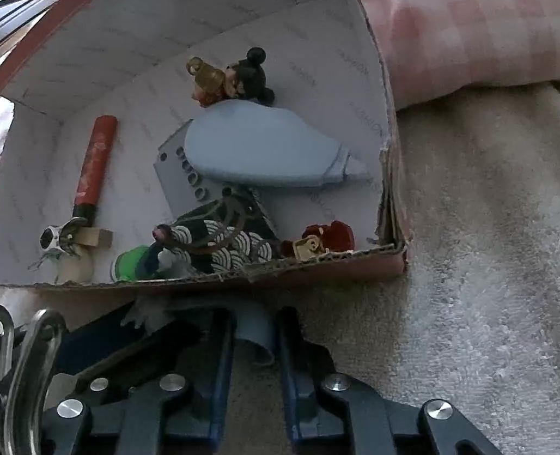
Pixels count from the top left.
[request] What's the depth to point (198, 109)? A rough figure will do. Write numbers in words.
[reply] Seven inches
[request] What's the depth to point (492, 335)? A rough figure will do. Write numbers in words.
[reply] Four inches
[request] What's the depth to point (62, 234)? A rough figure will do. Write numbers in words.
[reply] Seven inches
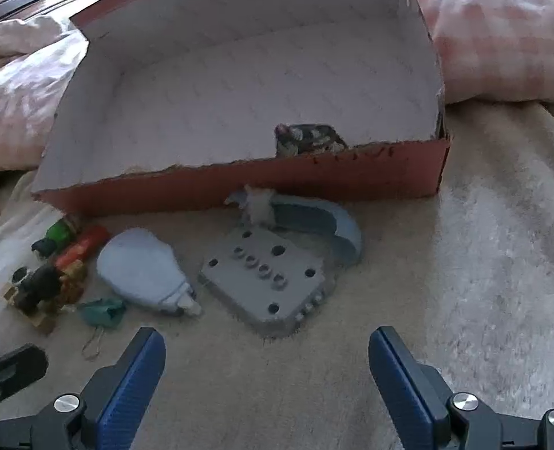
[request] What's the depth to point (498, 400)? A rough figure will do. Write numbers in words.
[reply] Four inches
[request] What's the depth to point (402, 226)? A rough figure will do. Write numbers in words.
[reply] Seven inches
[request] What's the depth to point (526, 42)? A rough figure will do. Write numbers in words.
[reply] Seven inches
